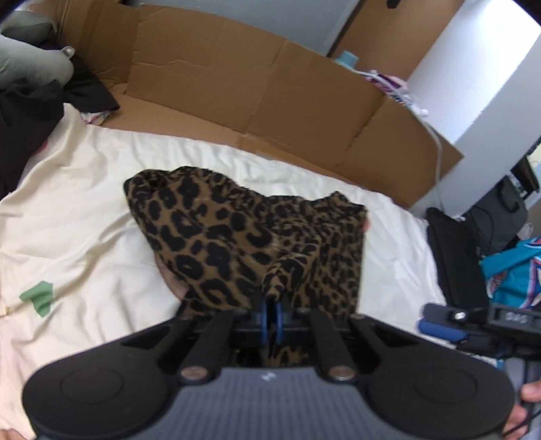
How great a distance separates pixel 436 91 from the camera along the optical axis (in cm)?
50.1

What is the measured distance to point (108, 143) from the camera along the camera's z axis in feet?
1.05

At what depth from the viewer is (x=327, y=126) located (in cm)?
47.3

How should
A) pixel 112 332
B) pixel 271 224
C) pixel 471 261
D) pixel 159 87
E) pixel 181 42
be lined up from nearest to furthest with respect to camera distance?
pixel 112 332 → pixel 271 224 → pixel 181 42 → pixel 159 87 → pixel 471 261

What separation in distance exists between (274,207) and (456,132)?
47.1 cm

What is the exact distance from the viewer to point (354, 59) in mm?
453

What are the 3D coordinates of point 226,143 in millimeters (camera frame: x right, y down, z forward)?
(-86, -151, 472)

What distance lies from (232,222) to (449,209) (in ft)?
2.07

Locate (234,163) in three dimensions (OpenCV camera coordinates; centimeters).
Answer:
(-5.9, -9.5, 40.6)

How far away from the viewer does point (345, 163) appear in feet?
1.73

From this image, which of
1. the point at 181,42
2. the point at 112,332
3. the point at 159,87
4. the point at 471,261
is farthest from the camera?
the point at 471,261

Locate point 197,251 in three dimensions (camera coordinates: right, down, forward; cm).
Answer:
(-6.1, 2.6, 20.2)

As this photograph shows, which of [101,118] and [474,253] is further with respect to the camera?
[474,253]

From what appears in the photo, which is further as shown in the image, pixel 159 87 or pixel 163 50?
pixel 159 87

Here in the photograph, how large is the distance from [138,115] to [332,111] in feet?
1.26

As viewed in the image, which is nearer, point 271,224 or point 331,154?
point 271,224

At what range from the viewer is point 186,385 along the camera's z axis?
5.3 centimetres

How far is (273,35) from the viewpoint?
36.2 cm

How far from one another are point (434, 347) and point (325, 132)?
1.585 feet

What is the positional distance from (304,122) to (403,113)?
203 millimetres

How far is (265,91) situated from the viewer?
44.3 centimetres

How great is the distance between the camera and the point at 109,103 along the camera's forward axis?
0.38 metres

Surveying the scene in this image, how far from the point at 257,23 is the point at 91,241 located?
0.45 m
